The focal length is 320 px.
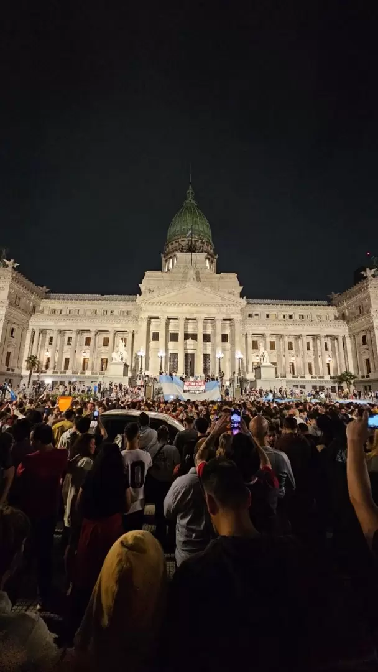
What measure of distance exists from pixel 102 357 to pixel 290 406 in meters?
50.5

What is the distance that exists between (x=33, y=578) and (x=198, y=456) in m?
3.41

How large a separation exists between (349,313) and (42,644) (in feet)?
216

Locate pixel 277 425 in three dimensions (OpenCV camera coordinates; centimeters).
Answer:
(241, 243, 862)

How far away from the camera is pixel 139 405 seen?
13703 mm

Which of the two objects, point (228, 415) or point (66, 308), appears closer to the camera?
point (228, 415)

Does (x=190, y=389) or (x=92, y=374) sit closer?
(x=190, y=389)

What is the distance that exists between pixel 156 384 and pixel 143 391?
2722mm

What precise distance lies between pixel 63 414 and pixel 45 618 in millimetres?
5701

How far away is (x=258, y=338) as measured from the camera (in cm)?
6022

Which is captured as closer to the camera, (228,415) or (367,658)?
(367,658)

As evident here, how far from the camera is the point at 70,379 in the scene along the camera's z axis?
162ft

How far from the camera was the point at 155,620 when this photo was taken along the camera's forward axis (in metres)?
1.29

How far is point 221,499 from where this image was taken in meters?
1.92

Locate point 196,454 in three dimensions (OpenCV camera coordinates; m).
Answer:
(0.10, 1.57, 4.20)

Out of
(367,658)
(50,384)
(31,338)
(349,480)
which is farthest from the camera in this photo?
(31,338)

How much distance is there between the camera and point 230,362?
51.8 metres

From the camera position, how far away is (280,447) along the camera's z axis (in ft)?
18.7

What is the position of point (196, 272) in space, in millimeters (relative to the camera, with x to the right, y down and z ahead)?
(1439, -11685, 58688)

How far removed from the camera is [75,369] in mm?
57562

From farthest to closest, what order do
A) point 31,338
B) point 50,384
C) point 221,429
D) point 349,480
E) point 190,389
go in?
point 31,338, point 50,384, point 190,389, point 221,429, point 349,480

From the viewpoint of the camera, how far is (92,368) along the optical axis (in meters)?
57.3

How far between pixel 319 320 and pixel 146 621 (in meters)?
64.2
